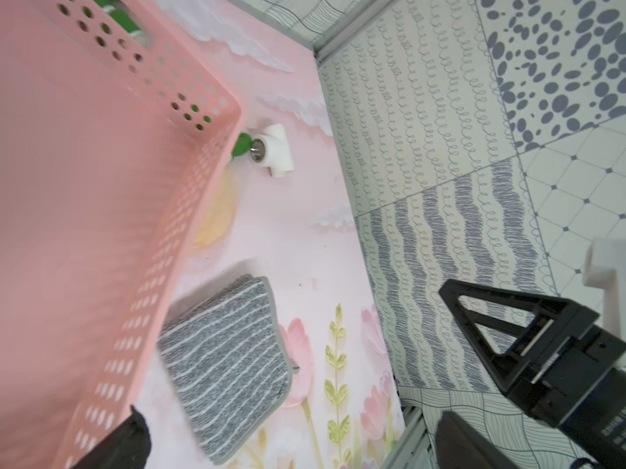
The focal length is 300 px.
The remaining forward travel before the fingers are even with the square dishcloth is 16.8 cm.
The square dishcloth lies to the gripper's left.
